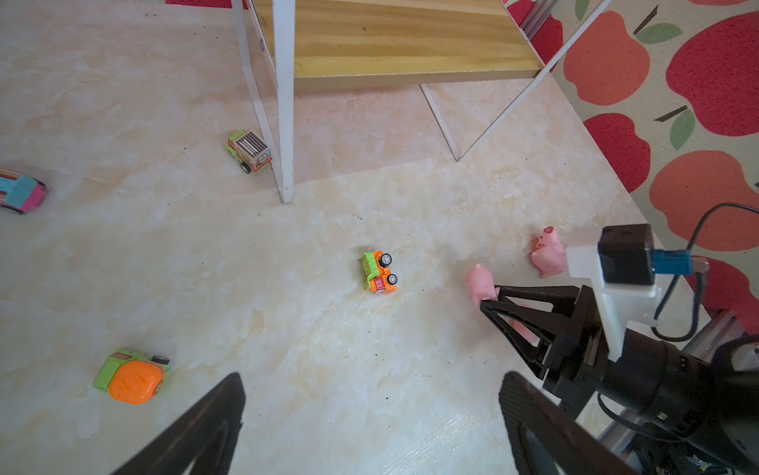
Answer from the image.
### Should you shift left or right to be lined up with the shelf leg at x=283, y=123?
left

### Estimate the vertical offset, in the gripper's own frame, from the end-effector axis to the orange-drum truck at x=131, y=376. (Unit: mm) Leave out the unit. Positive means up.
-93

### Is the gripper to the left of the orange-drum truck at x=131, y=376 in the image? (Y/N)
N

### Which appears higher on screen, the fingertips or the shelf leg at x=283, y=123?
the shelf leg at x=283, y=123

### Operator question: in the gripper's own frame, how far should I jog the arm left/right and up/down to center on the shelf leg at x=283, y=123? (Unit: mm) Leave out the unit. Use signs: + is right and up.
[-69, 65]

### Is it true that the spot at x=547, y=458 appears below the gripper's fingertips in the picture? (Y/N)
Y

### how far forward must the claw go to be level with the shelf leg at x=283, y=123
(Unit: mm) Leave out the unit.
164

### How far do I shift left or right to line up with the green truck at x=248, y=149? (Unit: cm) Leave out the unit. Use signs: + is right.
-13.4

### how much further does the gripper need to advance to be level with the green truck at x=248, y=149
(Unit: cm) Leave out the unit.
23.9

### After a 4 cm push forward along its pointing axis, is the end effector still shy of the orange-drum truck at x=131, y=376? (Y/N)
Y

